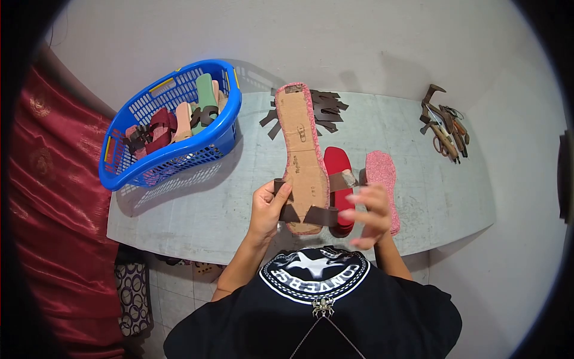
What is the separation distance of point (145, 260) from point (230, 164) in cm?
141.6

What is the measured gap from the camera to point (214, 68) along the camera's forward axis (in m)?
0.52

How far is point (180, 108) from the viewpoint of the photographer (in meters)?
0.55

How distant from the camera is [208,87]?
48.3 cm

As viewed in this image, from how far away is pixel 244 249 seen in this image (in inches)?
11.50

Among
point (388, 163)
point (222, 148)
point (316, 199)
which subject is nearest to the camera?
point (316, 199)

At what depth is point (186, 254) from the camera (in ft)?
1.61

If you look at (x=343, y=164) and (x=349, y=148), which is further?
(x=349, y=148)

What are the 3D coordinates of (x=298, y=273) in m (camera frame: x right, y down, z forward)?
(0.010, 0.138, 0.241)

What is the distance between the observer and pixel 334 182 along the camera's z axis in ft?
0.92

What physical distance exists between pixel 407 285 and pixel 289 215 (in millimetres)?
225

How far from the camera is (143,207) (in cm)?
54.4

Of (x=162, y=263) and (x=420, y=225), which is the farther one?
(x=162, y=263)

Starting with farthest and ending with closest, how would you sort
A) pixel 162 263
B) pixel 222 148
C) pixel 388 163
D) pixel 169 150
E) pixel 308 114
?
pixel 162 263 > pixel 222 148 > pixel 388 163 > pixel 169 150 > pixel 308 114

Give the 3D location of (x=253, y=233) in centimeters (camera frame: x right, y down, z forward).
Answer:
(-6.2, 9.0, 28.2)

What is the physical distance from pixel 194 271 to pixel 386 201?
1.40m

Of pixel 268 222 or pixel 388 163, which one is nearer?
pixel 268 222

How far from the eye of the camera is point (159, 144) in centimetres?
50.1

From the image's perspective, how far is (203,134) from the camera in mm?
405

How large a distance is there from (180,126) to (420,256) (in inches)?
66.36

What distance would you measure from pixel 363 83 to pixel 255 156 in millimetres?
543

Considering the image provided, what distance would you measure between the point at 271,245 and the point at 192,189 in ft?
1.12

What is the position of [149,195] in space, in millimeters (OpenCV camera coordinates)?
(-561, 72, 564)
